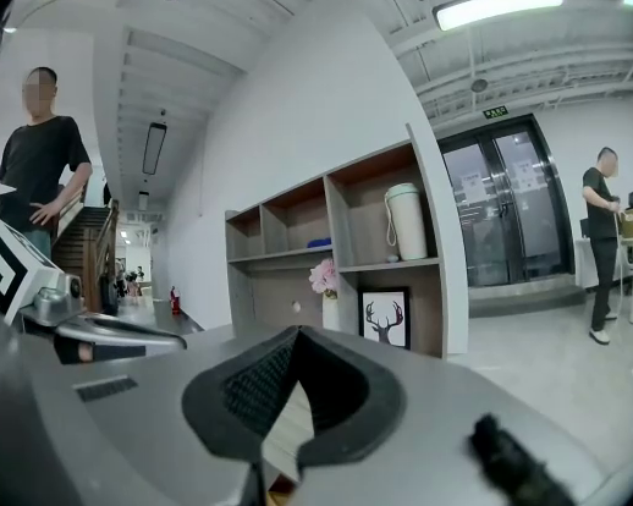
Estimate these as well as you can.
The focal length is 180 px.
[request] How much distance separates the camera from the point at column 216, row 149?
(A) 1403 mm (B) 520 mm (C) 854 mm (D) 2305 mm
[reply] A
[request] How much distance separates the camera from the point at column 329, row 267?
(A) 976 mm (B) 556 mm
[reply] B
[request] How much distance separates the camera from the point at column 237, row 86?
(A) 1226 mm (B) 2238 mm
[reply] A
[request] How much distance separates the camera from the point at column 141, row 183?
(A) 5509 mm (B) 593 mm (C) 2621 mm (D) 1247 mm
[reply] C
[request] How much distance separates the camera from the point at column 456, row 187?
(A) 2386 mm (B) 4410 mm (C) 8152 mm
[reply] A
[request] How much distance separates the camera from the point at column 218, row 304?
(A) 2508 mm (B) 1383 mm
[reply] B
